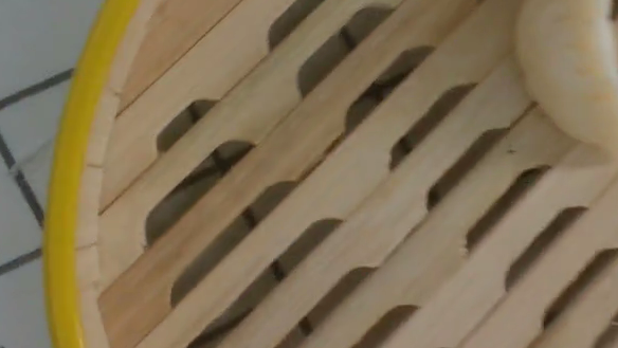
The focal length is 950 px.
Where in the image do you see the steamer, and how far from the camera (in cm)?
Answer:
[61, 240], 21.1 cm
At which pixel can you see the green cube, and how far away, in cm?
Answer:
not visible
